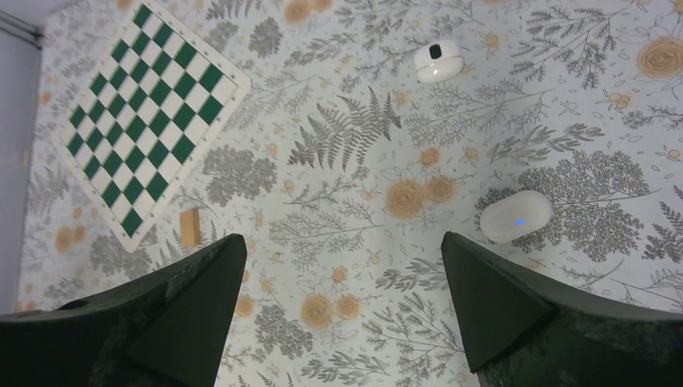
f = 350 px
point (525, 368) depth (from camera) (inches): 3.2
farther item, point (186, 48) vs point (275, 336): point (186, 48)
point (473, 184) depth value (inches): 14.7
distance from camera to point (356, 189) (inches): 16.7
